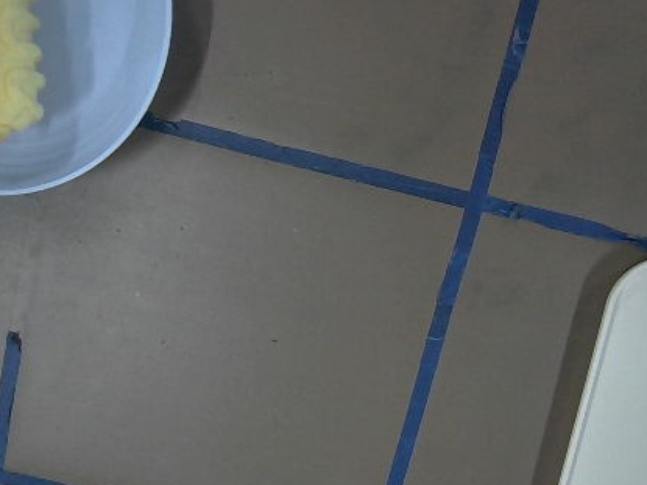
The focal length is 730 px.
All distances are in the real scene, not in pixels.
The estimated distance from point 504,13 to point 498,265 is 0.140 m.
The depth of point 498,265 is 0.419 m.
From point 30,105 to point 332,339 it is 0.208 m.
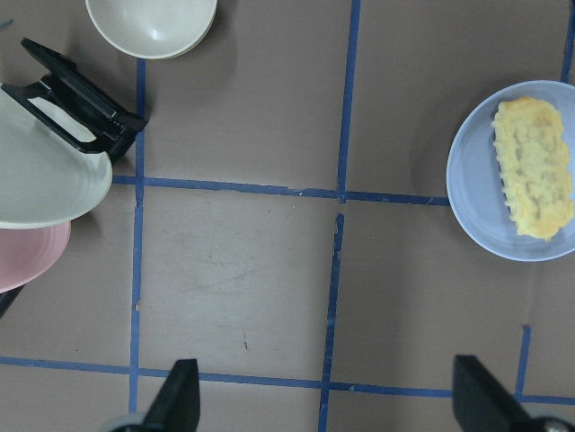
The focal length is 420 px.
The estimated distance from the bread at 531,180 to point 87,113 is 0.482 m.
The depth of point 252,244 is 0.501 m.
From point 466,274 to point 178,397 it is 0.452 m.
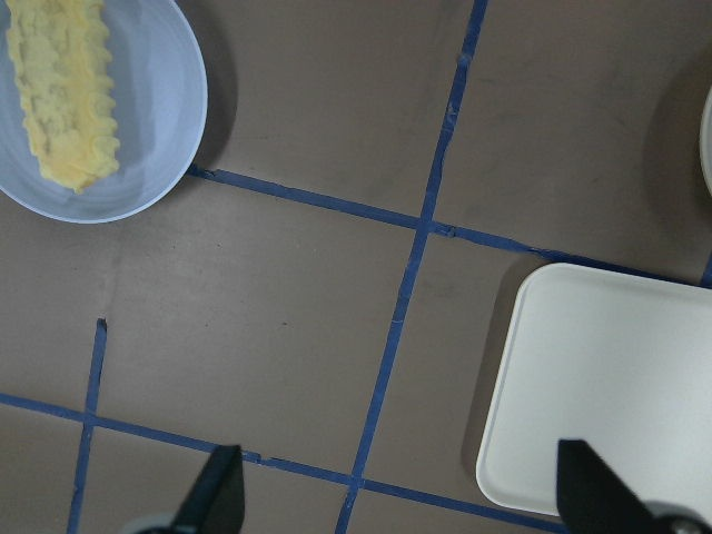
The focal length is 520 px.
The estimated distance from the bread at 60,90 to point 322,304 is 0.248 m.
The depth of point 466,413 is 0.450 m.
From point 115,247 to point 466,413 it is 0.331 m.
